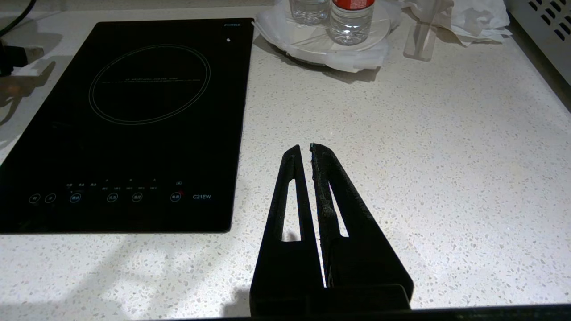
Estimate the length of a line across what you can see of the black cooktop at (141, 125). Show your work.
Physical size ≈ 30.4 cm
Edge pixels: (28, 126), (241, 125)
Size in the image = √((241 - 28)² + (126 - 125)²) = 213 px
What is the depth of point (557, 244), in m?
0.297
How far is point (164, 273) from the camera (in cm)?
28.9
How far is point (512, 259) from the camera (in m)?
0.289
